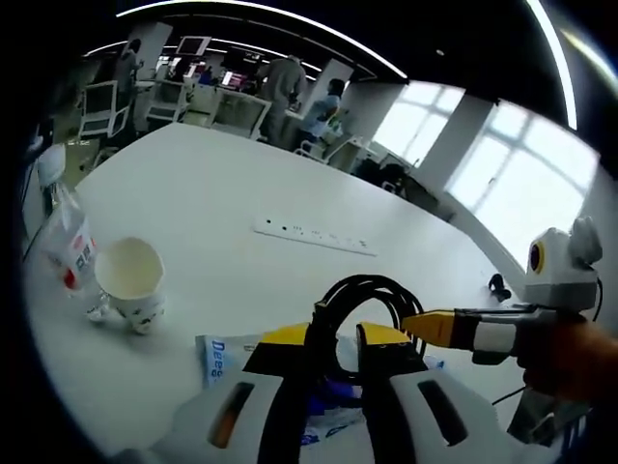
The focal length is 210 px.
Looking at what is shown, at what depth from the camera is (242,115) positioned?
1.318 metres

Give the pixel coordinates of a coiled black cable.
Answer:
(359, 287)

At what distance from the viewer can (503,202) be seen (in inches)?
68.48

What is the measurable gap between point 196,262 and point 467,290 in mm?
799

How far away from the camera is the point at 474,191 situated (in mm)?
2107

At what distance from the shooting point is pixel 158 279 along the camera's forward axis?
11.9 cm

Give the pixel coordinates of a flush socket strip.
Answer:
(314, 237)

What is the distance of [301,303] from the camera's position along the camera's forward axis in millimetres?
277

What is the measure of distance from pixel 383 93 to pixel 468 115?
2.606 meters

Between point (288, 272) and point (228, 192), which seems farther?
point (228, 192)

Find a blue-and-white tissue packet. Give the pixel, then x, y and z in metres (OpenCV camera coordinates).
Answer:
(220,354), at (-0.107, 0.114, 0.158)

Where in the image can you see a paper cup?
(130,275)

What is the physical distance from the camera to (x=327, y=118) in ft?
7.772

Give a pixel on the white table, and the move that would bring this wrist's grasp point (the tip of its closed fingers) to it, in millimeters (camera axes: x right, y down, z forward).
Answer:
(241, 184), offset (-205, -181, 323)

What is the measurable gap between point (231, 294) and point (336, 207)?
421mm

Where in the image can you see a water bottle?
[70,242]

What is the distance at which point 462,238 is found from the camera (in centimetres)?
131.9

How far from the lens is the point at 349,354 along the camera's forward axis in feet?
0.755

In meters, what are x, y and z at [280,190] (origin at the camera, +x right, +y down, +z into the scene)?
(-0.125, -0.123, 0.508)

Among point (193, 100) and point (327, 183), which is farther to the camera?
point (193, 100)

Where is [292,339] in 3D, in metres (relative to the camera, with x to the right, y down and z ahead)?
(-0.018, 0.050, 0.091)

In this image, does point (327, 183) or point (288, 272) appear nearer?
point (288, 272)

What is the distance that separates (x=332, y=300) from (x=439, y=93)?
4188mm
